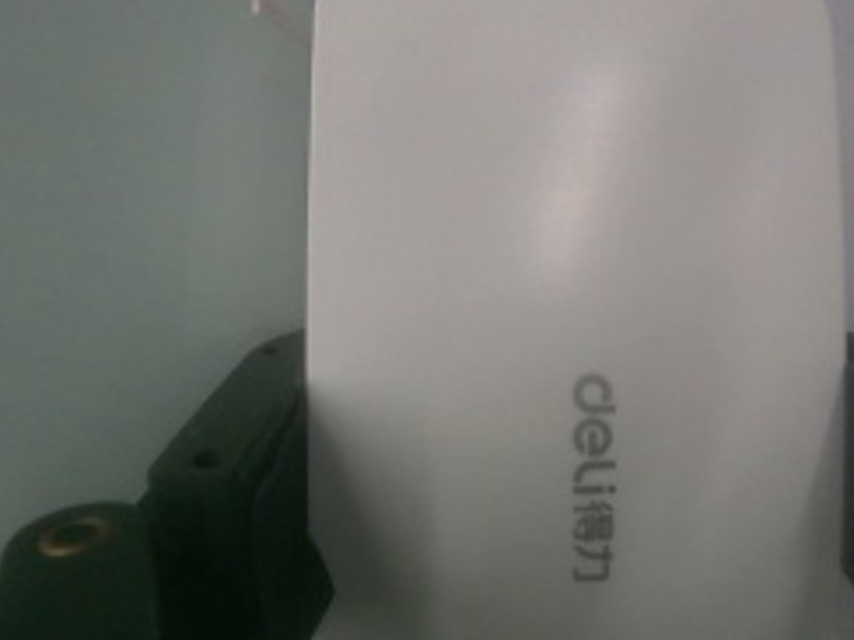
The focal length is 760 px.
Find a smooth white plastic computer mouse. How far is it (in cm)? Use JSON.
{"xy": [575, 313], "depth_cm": 8.0}
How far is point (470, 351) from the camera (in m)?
0.080
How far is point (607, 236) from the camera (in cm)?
8.2
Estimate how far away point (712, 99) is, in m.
0.084
